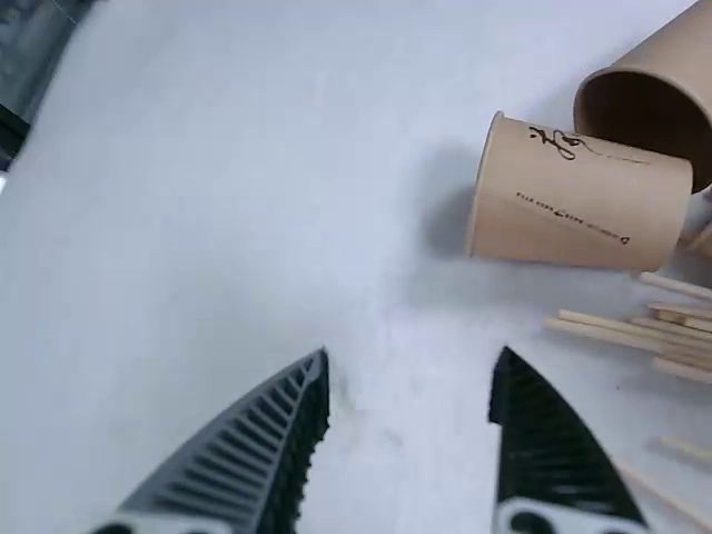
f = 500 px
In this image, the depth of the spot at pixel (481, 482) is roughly 23.5 centimetres.
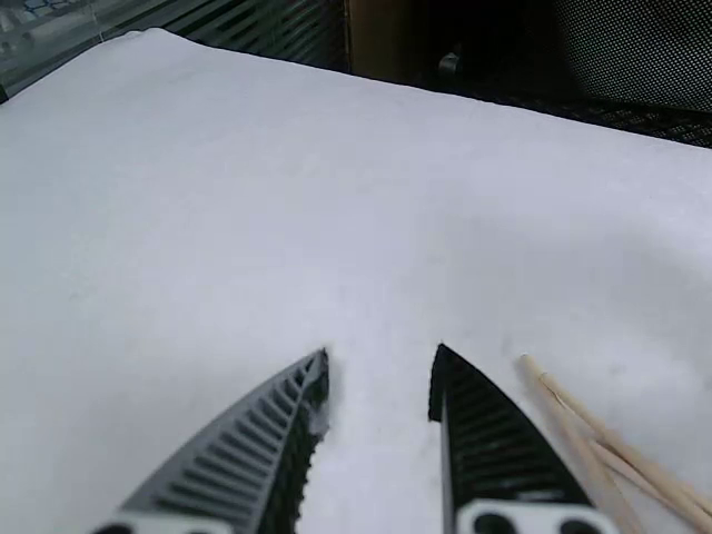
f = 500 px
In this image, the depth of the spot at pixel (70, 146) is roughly 39.6 centimetres.
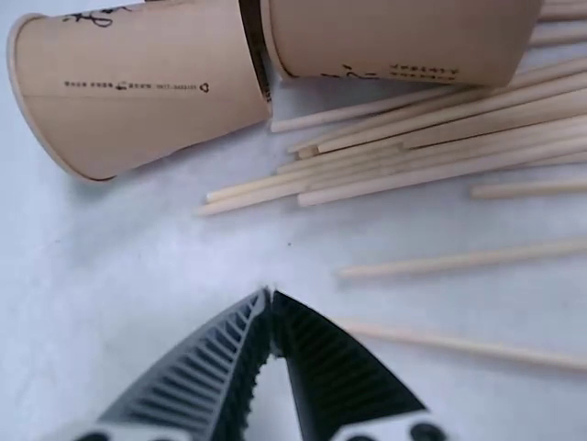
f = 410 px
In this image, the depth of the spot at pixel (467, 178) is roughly 16.0 centimetres.
